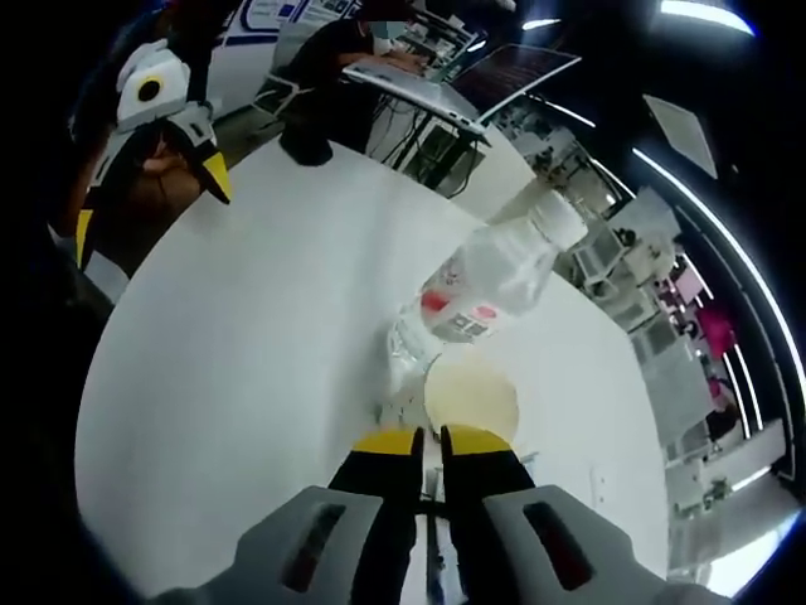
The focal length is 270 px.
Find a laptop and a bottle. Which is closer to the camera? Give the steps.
Laptop: pixel (466, 101), depth ≈ 42.2 cm
Bottle: pixel (491, 282), depth ≈ 15.1 cm
Depths: 15.1 < 42.2
Closer: bottle
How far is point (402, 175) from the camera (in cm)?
42.6
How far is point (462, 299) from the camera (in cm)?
16.2
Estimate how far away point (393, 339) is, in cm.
23.1
